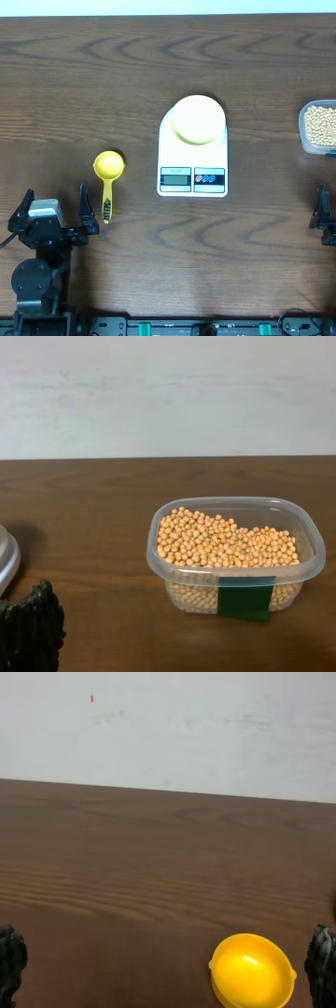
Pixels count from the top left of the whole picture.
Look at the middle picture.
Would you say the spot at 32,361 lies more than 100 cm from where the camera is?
No
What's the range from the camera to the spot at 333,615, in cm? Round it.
27 cm
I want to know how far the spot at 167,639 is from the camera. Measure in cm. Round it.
27 cm
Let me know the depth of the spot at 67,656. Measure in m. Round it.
0.27 m
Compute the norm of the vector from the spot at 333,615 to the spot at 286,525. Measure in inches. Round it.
4 in
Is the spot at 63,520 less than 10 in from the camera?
No
